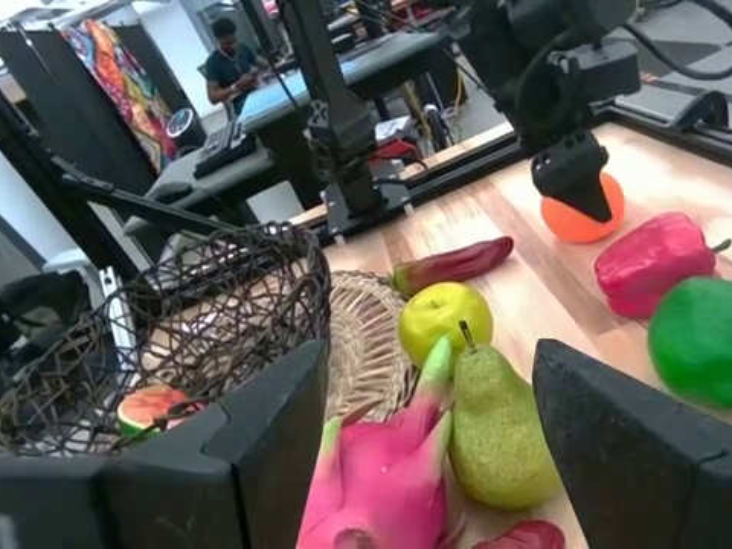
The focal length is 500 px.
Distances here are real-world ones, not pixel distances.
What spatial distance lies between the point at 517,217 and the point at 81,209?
22.12 inches

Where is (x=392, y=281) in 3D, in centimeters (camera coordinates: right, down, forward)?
(3.0, 0.8, 55.1)

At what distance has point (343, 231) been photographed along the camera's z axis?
72.0cm

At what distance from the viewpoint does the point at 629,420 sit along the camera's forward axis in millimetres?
68

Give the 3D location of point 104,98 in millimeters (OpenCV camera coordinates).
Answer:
(-1952, -1317, 3830)

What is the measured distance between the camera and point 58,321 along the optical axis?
167.0 cm

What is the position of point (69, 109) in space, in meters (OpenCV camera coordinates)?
(-2.105, -1.176, 3.646)

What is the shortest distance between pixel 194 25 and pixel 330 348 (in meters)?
4.653

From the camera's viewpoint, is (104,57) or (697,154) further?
(104,57)

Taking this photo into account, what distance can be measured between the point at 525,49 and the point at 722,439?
1.292 ft

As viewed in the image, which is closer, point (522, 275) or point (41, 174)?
point (522, 275)

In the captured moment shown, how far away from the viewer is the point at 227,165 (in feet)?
3.935

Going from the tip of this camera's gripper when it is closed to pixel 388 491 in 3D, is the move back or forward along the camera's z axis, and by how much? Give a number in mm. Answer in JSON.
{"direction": "forward", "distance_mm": 152}

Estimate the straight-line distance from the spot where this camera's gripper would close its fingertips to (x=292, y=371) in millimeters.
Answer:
33

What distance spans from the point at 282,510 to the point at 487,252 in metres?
0.457

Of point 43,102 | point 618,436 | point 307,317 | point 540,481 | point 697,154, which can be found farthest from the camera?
point 43,102

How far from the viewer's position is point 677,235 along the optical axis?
0.345 metres

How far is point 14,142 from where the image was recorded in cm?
62.5

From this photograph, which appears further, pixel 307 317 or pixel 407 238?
pixel 407 238

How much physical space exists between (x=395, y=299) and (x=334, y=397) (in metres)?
0.130

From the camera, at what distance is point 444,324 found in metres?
0.376

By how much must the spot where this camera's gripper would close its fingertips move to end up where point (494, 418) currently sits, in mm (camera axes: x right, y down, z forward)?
(57, 61, 169)

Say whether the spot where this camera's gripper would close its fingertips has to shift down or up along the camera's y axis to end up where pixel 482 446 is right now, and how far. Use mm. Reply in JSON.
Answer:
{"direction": "down", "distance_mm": 76}

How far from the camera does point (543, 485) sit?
267 mm

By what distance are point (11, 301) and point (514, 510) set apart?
1881mm

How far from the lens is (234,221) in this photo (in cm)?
114.2

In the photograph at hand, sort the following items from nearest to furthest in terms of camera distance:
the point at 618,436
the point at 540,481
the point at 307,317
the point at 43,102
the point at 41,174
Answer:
the point at 618,436 < the point at 540,481 < the point at 307,317 < the point at 41,174 < the point at 43,102
